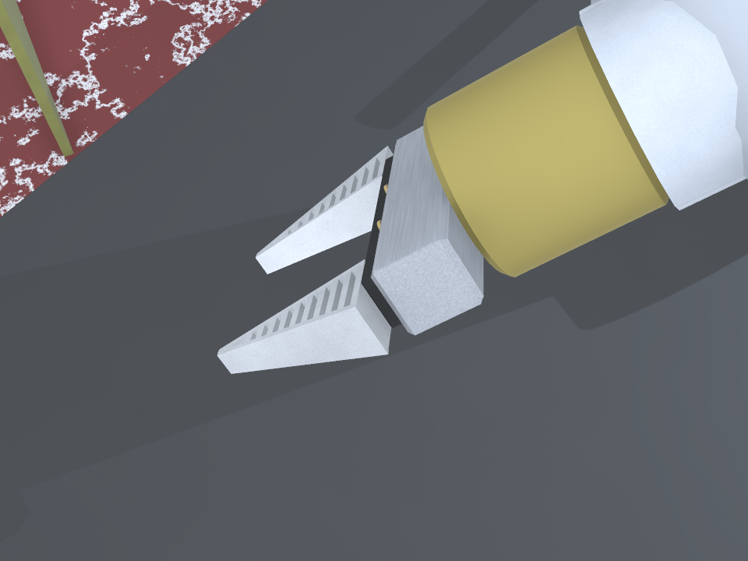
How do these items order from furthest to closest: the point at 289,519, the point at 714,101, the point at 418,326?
the point at 289,519 > the point at 418,326 > the point at 714,101

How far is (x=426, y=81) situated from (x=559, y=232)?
50.6 centimetres

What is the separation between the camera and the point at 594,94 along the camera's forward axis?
0.37 meters

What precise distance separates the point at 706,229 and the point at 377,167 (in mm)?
416

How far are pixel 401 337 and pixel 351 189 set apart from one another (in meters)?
0.32

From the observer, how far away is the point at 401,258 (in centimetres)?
37.1

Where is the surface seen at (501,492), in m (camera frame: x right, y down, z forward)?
(0.086, 0.143, 0.740)

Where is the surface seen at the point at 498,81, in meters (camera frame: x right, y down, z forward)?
(0.045, -0.072, 0.396)

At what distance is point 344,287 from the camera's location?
39.0 cm

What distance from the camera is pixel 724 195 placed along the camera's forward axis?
835mm

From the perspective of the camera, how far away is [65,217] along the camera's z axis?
827mm

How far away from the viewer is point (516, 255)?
0.40 metres

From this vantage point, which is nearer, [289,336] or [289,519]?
[289,336]

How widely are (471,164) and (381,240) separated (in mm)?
42

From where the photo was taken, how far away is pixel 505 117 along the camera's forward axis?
38.5 cm

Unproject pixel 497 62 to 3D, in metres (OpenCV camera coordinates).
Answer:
(0.100, -0.176, 0.886)

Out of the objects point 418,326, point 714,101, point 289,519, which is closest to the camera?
point 714,101

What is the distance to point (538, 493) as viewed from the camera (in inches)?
29.12

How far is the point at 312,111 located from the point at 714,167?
0.53 metres

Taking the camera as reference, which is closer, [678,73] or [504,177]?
[678,73]

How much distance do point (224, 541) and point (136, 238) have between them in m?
0.24

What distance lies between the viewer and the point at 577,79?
14.81 inches

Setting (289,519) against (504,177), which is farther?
(289,519)
